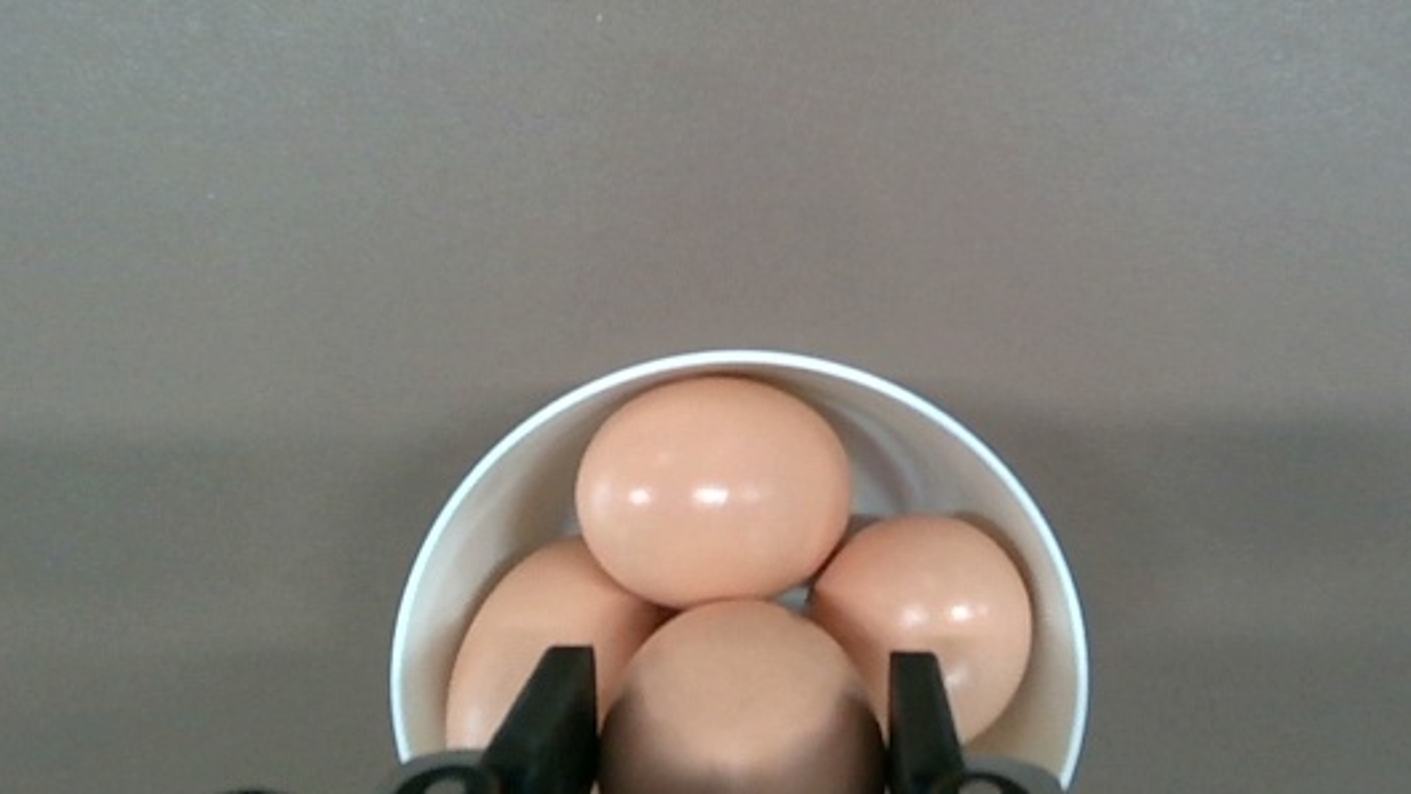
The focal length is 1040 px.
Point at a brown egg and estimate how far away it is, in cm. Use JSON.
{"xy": [712, 493], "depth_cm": 17.1}
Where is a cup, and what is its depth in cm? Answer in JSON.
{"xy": [920, 461], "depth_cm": 19.9}
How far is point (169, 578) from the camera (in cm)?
21.6
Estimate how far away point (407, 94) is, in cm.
20.9
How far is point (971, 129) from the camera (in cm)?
21.3
